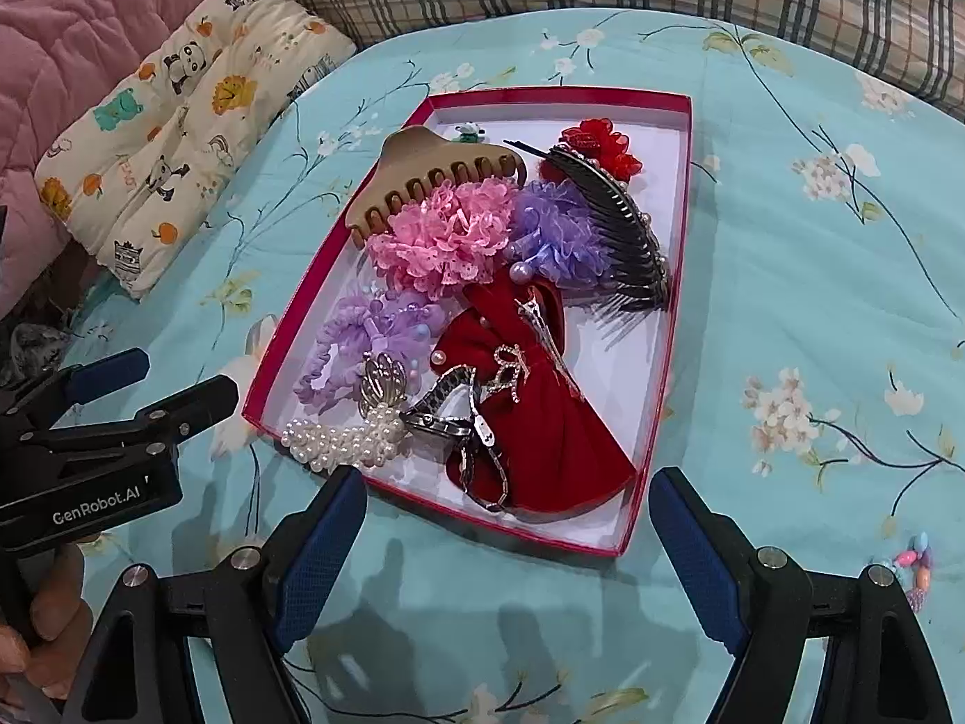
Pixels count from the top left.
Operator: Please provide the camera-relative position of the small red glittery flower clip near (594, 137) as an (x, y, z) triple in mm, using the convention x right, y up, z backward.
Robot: (56, 135, -239)
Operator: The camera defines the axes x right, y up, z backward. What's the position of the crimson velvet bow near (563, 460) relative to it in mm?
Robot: (24, -43, -169)
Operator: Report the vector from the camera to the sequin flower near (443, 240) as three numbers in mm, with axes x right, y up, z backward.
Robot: (-31, 59, -215)
